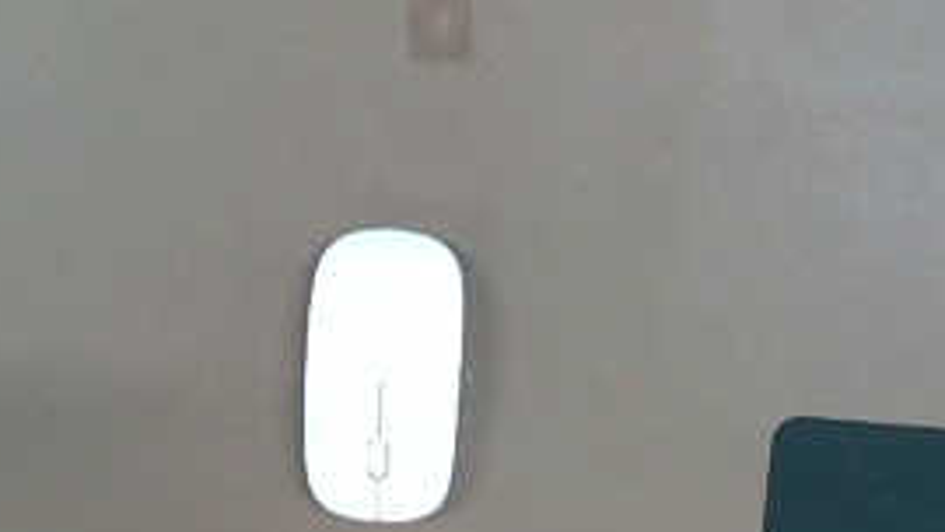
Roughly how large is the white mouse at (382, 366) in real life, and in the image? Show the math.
Actual size ~ 11.2 cm
Edge pixels: (374, 518), (391, 228)
Size in the image = sqrt((391 - 374)**2 + (518 - 228)**2) = 290 px
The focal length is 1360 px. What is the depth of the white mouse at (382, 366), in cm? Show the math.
Distance = focal length * actual size / size in the image = 1360 * 11.2 / 290 = 52.5 cm
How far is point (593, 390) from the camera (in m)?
0.535
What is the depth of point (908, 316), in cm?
53.8
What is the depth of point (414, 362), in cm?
51.8
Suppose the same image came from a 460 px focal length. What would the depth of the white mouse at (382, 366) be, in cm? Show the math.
Distance = focal length * actual size / size in the image = 460 * 11.2 / 290 = 17.8 cm
